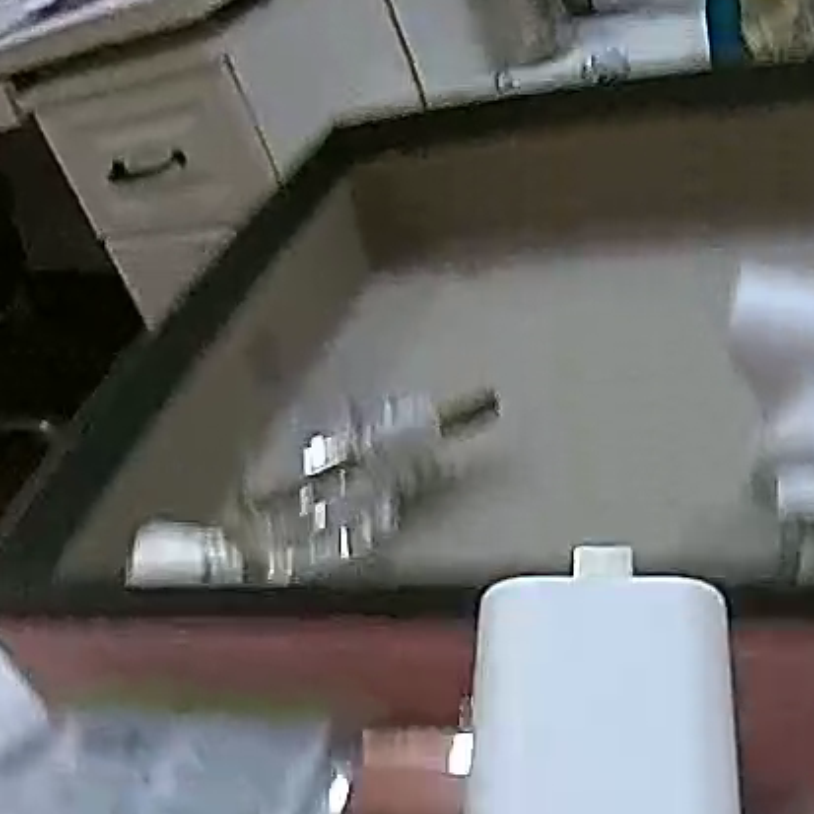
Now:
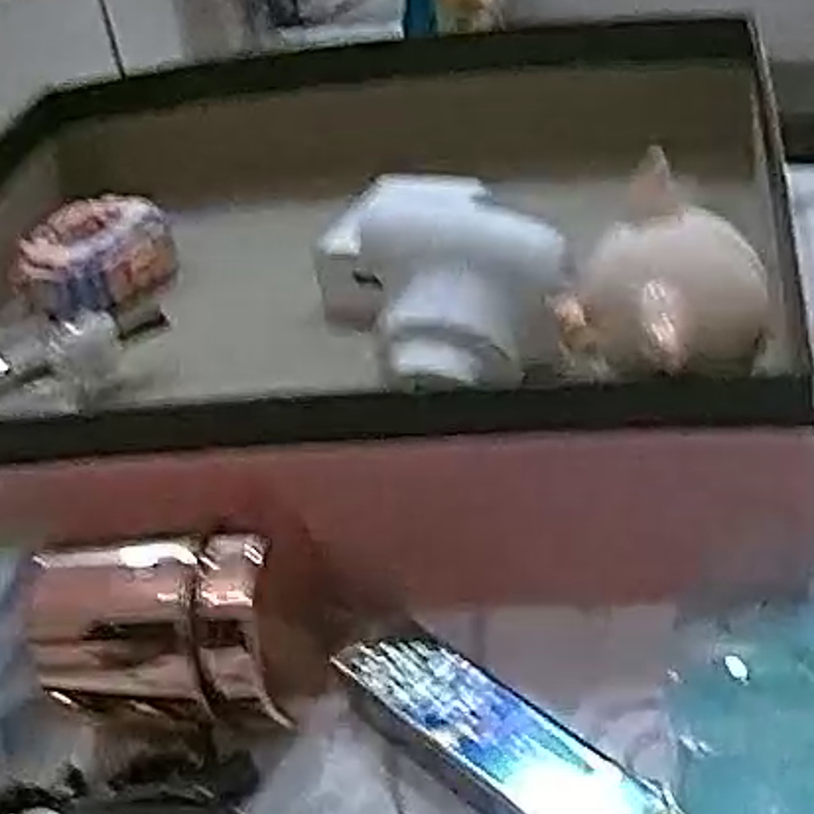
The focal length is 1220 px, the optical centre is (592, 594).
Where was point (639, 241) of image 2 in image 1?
out of view
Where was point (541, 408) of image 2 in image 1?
out of view
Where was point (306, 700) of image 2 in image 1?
out of view
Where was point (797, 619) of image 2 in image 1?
out of view
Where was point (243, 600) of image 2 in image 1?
out of view
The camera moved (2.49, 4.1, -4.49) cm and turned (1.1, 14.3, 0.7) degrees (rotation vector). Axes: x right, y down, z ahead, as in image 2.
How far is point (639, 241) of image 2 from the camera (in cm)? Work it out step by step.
In image 1: out of view, so can't triangulate
Estimated depth: about 23.9 cm
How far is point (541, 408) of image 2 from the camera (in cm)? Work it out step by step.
In image 1: out of view, so can't triangulate
Estimated depth: about 23.9 cm
